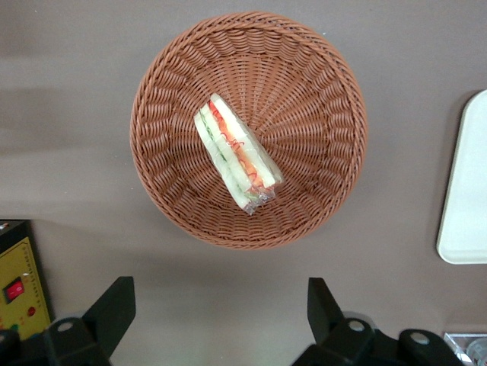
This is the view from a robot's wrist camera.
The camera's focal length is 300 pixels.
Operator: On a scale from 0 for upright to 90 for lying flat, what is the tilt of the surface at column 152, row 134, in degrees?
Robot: Approx. 27°
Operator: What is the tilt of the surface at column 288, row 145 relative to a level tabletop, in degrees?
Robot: Approx. 4°
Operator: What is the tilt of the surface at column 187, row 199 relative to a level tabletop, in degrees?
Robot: Approx. 61°
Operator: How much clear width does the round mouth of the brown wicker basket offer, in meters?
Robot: Approx. 0.271 m
